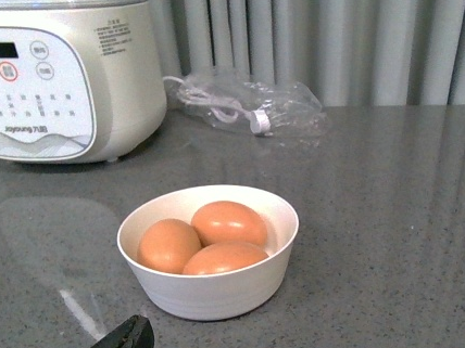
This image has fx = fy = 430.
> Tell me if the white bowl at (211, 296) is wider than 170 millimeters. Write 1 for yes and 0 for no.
0
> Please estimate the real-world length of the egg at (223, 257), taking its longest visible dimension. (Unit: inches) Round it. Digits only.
2
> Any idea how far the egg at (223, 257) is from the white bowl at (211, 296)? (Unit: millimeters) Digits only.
24
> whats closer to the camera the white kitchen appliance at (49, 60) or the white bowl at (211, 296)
white bowl
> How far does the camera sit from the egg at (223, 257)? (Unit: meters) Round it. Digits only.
0.26
